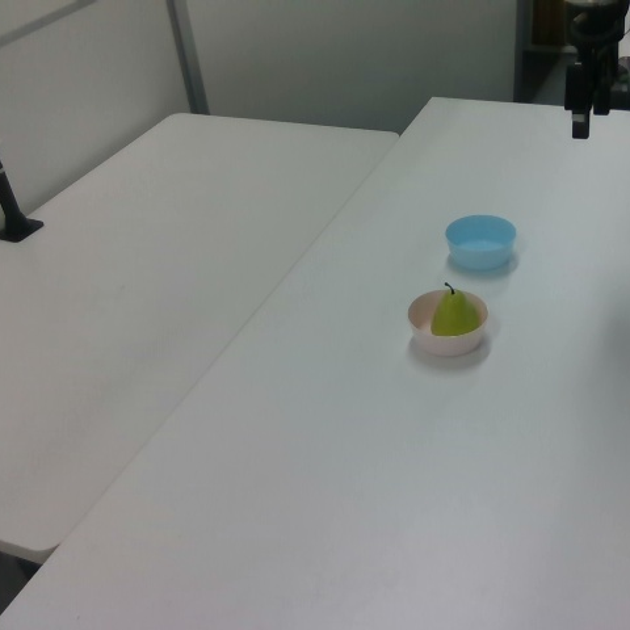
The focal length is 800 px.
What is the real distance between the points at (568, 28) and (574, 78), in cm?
6.8
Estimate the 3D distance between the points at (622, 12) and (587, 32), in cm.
5.0
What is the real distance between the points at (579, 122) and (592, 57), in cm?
8.2
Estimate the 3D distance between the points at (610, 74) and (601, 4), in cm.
11.2
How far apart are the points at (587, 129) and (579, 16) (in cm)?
14.1
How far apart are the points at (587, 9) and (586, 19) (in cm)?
2.1
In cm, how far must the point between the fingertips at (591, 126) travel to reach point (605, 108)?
4.6
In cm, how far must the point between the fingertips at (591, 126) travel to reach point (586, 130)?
5.1
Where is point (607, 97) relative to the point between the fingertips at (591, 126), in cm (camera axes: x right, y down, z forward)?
2.5, -4.3, 1.3
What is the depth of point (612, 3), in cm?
98.6
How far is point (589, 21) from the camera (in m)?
0.990
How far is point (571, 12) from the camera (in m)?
1.000
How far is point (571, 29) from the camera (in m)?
1.011
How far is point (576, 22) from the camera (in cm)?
100.0
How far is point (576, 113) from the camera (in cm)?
103.7
